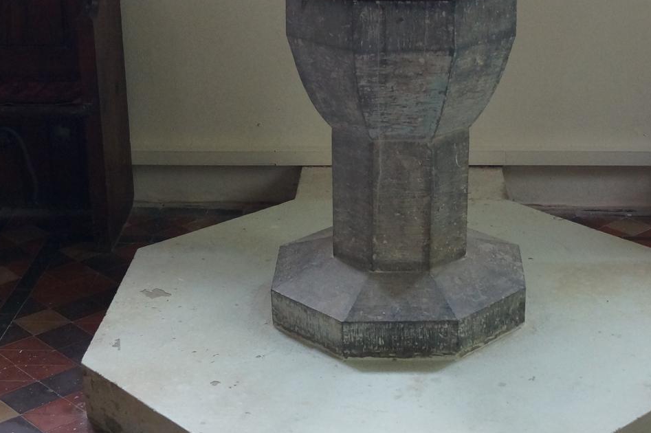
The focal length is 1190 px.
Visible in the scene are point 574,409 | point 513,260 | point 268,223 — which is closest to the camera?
point 574,409

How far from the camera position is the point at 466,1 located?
347 cm

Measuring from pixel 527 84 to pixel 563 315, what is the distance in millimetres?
1664

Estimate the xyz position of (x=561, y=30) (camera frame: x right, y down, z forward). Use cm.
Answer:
(105, -83, 528)

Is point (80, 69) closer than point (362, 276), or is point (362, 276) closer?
point (362, 276)

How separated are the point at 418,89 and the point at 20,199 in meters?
2.65

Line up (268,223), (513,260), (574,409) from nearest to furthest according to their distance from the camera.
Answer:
(574,409), (513,260), (268,223)

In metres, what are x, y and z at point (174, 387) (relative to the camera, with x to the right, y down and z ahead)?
(-0.45, 0.52, 3.61)

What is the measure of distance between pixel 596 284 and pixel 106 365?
1.73 metres

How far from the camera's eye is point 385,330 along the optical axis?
3733 mm

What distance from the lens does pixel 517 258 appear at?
4075mm

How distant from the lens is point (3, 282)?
4802 mm

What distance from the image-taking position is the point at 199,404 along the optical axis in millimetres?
3520

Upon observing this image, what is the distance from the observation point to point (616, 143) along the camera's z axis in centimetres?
543

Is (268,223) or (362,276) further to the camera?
(268,223)

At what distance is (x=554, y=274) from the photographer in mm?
4311

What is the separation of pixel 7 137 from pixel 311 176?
1367 mm

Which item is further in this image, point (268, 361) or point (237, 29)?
point (237, 29)

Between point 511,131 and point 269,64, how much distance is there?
1.14 metres

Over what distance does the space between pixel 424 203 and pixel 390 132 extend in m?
0.28

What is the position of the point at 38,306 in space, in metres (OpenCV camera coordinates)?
(-1.09, 0.34, 4.59)

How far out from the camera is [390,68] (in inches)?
137

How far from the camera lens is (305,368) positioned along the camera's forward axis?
3701mm
